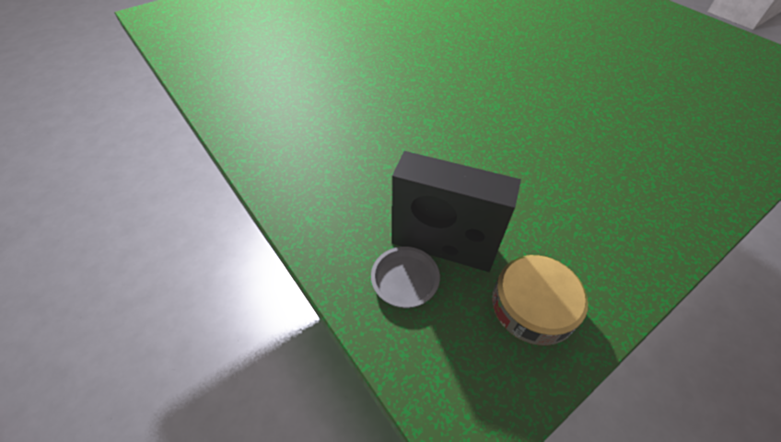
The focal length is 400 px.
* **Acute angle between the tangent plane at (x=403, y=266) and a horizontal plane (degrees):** 0
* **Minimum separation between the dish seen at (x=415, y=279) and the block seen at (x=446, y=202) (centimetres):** 0.4
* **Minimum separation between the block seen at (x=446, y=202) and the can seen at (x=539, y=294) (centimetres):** 1.3
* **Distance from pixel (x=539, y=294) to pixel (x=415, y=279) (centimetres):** 12.4
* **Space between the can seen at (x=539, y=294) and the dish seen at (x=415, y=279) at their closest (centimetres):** 5.6
